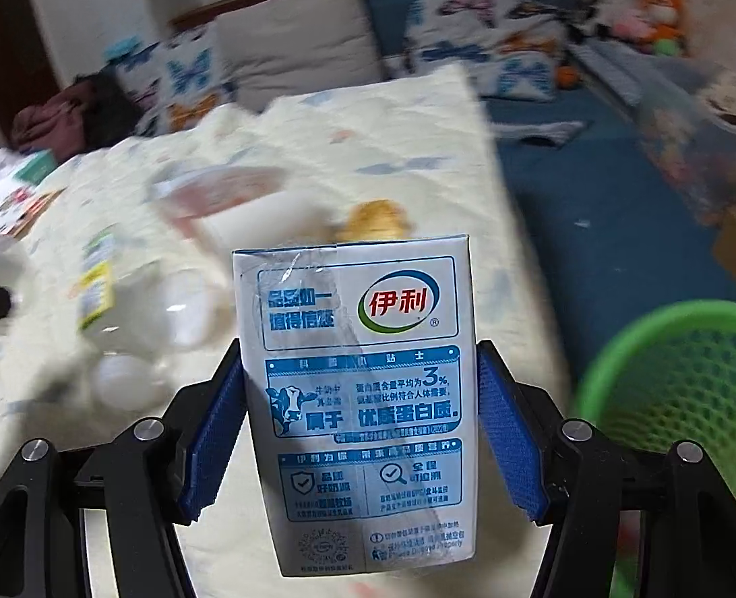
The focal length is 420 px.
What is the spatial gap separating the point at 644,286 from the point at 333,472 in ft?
2.301

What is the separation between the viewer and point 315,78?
1.359 meters

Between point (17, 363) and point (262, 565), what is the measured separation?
310 millimetres

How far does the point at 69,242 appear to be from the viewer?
0.420 m

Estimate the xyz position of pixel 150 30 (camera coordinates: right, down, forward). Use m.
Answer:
(-1.062, -1.252, 1.488)

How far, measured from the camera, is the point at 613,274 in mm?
639

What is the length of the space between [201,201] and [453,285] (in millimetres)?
226

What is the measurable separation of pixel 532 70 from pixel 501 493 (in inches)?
54.42

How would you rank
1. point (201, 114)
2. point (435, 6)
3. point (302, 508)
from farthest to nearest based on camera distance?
1. point (201, 114)
2. point (435, 6)
3. point (302, 508)

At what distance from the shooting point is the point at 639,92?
2.604 feet

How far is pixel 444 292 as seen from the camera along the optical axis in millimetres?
108

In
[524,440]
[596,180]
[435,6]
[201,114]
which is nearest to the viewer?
[524,440]

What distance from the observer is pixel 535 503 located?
71mm

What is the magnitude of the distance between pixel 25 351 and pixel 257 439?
0.356m

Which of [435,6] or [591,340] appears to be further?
[435,6]

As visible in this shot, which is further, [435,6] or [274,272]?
[435,6]

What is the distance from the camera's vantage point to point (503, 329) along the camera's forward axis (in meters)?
0.249

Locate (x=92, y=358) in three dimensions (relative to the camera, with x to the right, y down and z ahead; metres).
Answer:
(-0.223, 0.056, 0.283)

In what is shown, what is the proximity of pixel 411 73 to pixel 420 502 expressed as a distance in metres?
1.500

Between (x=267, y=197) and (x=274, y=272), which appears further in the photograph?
(x=267, y=197)

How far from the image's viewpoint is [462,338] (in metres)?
0.109

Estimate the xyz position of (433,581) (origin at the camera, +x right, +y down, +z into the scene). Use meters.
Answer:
(0.030, 0.133, 0.160)

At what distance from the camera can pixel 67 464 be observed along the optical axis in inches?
2.66
